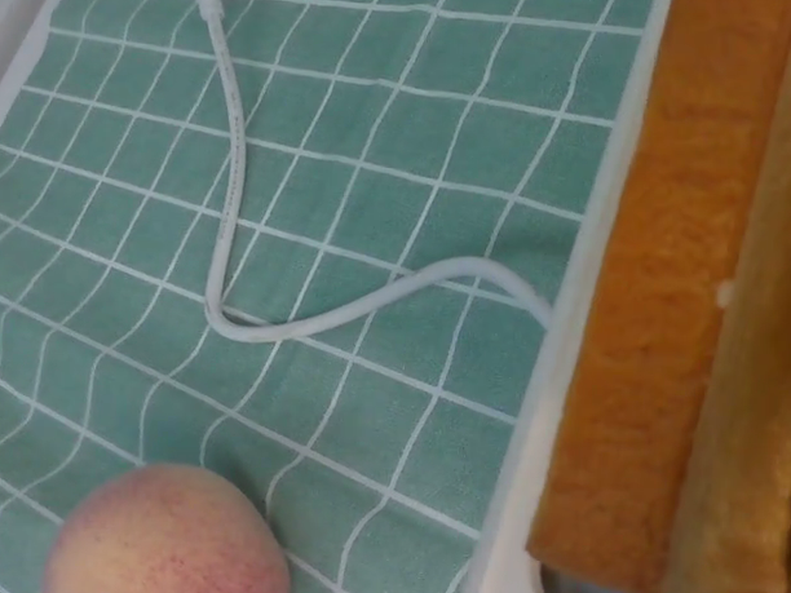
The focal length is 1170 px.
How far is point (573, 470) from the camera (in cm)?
13.7
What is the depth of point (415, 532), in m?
0.415
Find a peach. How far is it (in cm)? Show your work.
Pixel: (164, 561)
Edge pixels: (49, 554), (282, 554)
Size in pixels = 282 - 49 = 233 px
Actual size ≈ 7.8 cm
Depth = focal length * actual size / size in pixels = 1170 * 7.8 / 233 = 39.2 cm
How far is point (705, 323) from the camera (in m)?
0.137
